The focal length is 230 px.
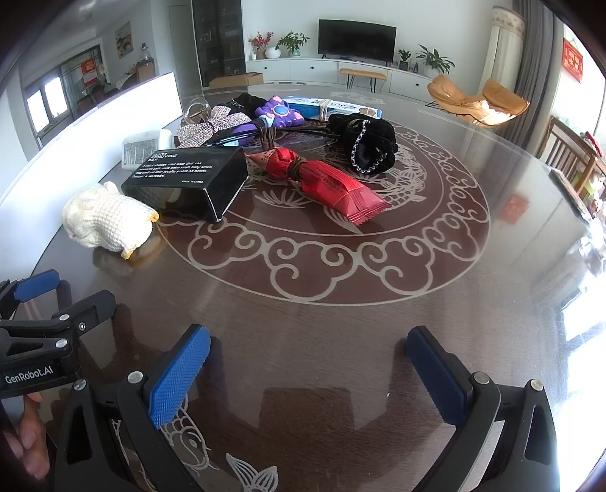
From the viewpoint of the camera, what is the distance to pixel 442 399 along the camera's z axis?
0.212 feet

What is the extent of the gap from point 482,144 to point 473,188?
0.227 metres

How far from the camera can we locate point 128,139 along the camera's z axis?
0.612 feet

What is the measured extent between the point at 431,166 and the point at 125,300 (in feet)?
1.050

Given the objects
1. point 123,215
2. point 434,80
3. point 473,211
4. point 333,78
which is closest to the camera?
point 123,215

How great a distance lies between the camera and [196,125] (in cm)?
18.7

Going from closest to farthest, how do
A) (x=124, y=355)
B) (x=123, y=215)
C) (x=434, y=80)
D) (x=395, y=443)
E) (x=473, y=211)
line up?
(x=395, y=443) → (x=124, y=355) → (x=123, y=215) → (x=473, y=211) → (x=434, y=80)

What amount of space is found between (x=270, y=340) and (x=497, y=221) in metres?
0.239

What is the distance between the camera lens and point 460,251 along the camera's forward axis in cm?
15.3

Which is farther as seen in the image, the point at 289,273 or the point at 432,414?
the point at 289,273

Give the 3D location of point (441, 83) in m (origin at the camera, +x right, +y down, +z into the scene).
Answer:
(1.179, -1.547, 1.346)

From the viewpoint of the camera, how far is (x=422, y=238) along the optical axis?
6.28 inches

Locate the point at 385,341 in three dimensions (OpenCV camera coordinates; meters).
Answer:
(0.043, 0.045, 0.115)

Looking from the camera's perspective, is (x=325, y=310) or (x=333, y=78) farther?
(x=333, y=78)

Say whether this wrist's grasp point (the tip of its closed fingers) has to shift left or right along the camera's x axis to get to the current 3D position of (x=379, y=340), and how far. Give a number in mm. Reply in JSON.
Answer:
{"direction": "right", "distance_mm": 38}

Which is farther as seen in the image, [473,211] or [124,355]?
[473,211]

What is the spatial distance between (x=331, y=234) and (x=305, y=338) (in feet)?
0.244

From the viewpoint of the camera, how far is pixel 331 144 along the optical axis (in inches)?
9.50

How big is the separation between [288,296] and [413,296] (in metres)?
0.075

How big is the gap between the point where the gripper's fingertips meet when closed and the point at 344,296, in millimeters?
26

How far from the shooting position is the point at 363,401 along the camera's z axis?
9.7 cm

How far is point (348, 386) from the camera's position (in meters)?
0.102

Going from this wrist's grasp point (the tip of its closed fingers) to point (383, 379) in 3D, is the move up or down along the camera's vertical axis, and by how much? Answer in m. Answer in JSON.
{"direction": "down", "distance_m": 0.025}

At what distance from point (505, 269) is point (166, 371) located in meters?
0.233

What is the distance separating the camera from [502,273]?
0.459 feet

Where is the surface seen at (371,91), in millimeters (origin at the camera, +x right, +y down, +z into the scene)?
(735, -1906, 2066)

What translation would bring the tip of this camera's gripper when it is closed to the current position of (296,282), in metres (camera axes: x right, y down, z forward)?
(-0.007, -0.023, 0.008)
